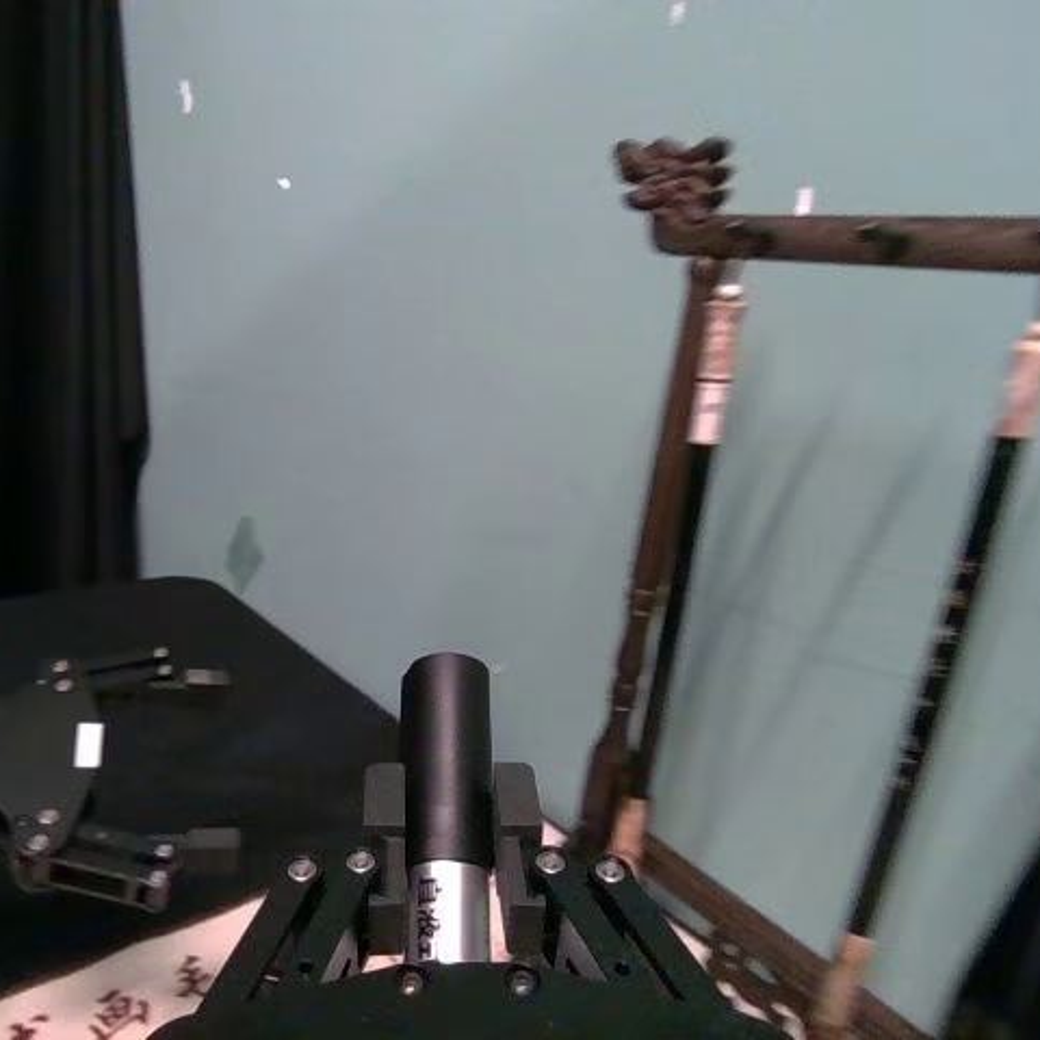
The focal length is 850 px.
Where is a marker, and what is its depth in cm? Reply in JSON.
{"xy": [447, 746], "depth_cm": 16.4}
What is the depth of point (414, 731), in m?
0.167
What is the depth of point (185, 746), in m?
0.551
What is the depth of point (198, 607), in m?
0.729
